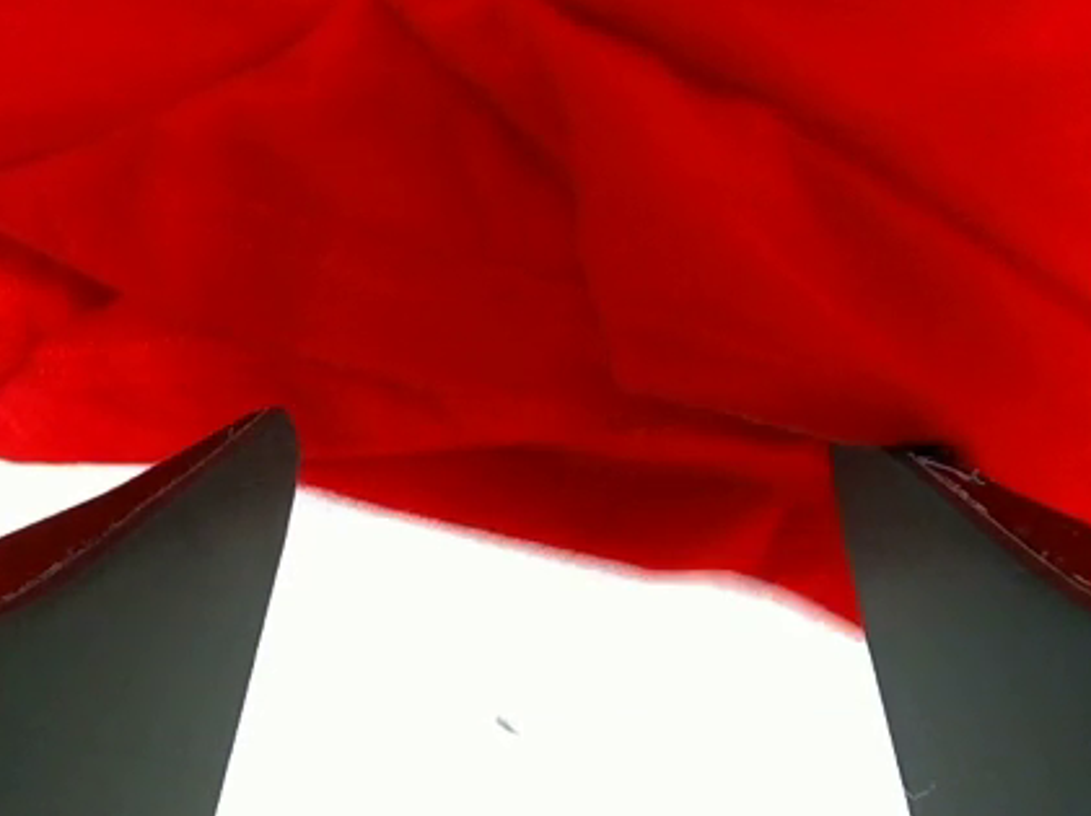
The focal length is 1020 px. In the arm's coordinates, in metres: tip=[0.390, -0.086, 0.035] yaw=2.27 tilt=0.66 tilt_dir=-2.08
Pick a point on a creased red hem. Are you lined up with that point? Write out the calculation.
Creased red hem: pixel (516, 195)
Where the gripper would land if it went straight down: (595, 387)
Offset right in the image ≈ -0.013 m
Offset up in the image ≈ 0.031 m
Image right, in the arm's axes = (cos(yaw), sin(yaw)) = (cos(2.27), sin(2.27)) = (-0.644, 0.765)
Image up, in the arm's axes = (-sin(yaw), cos(yaw)) = (-0.765, -0.644)
Move = offset right × image right + offset up × image up = -0.013 × (-0.644, 0.765) + 0.031 × (-0.765, -0.644) = (-0.015, -0.030) m
New position = tip + move = (0.390, -0.086) + (-0.015, -0.030) = (0.375, -0.116) m
Length of the move = √((-0.015)² + (-0.030)²) = 0.034 m
Lined up (within 0.02 m)? 0.034 ≥ 0.02, so no
